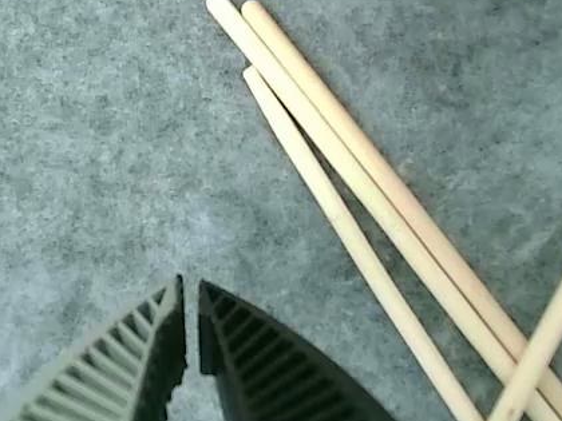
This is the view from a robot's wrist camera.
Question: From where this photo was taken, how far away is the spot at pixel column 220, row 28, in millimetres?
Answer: 158 millimetres

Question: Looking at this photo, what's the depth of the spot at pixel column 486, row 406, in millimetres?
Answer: 153 millimetres

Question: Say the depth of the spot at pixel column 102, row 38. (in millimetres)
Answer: 158 millimetres

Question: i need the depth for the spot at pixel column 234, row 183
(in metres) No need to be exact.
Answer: 0.16 metres

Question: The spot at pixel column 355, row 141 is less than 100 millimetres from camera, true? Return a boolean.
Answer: false

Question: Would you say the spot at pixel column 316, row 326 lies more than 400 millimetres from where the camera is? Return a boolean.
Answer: false

